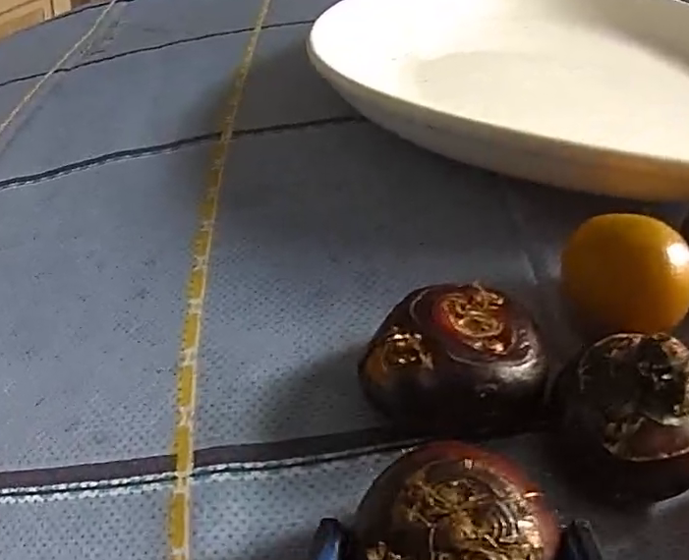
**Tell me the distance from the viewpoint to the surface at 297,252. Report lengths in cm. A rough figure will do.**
20

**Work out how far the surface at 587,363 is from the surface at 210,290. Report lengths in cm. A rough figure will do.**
12

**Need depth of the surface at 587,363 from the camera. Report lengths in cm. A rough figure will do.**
13

